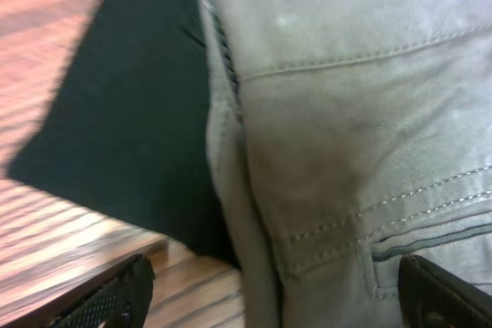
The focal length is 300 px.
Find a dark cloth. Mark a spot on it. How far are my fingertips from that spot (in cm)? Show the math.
Where the fingertips would meet: pixel (275, 271), depth ~ 9.5 cm
Dark cloth: pixel (113, 156), depth ~ 10.5 cm
Forward = object depth - fingertip depth = 10.5 - 9.5 = 1.0 cm
Right of the fingertips ~ -5.8 cm
Down from the fingertips ~ -3.7 cm
Distance = sqrt(forward**2 + right**2 + down**2) = sqrt(1.0**2 + (-5.8)**2 + (-3.7)**2) = 7.0 cm
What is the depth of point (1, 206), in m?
0.101
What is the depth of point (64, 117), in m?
0.104
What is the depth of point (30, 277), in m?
0.102
